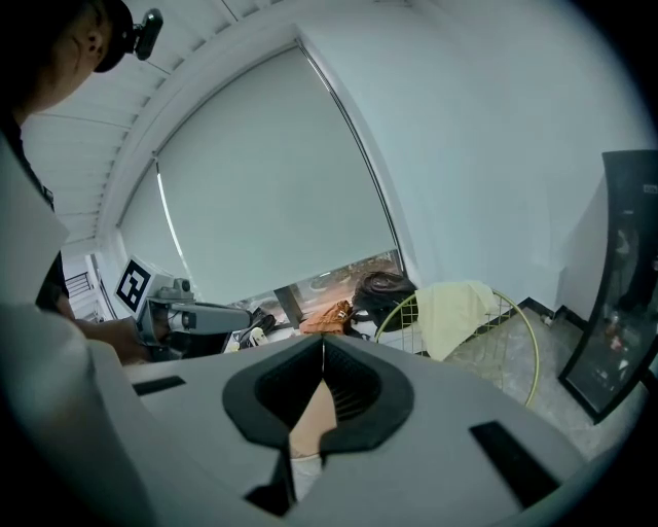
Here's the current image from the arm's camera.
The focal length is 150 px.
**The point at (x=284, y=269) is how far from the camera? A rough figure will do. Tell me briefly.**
Close to 42 inches.

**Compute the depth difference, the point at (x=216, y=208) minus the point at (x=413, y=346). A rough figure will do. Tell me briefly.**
6 inches behind.

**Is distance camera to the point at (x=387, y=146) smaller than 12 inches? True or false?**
false

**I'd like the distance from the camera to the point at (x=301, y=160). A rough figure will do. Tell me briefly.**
Roughly 34 inches.

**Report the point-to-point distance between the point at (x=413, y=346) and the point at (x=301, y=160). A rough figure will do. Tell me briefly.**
55 inches

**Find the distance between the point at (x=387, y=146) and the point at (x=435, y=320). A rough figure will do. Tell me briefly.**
Looks like 30 inches.

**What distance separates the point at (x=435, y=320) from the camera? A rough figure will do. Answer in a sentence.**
The camera is 18 inches from the point at (x=435, y=320).

